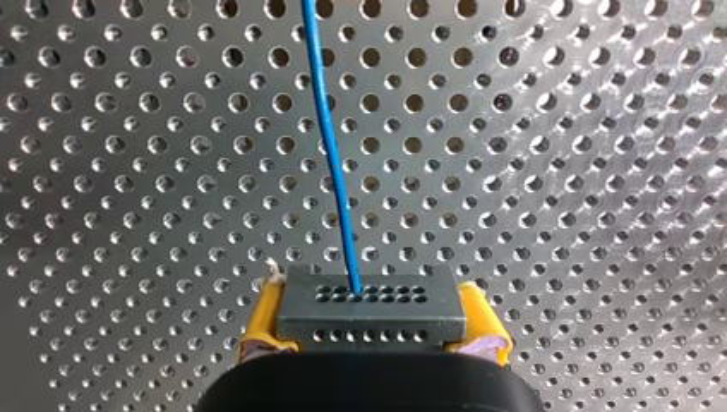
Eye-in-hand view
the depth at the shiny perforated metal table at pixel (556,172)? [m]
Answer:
0.252m
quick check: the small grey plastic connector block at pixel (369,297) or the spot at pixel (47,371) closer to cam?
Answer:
the small grey plastic connector block at pixel (369,297)
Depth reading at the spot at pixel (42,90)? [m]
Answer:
0.233m
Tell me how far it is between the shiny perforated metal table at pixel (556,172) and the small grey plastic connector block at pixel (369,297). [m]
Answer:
0.164m
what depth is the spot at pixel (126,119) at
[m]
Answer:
0.239m
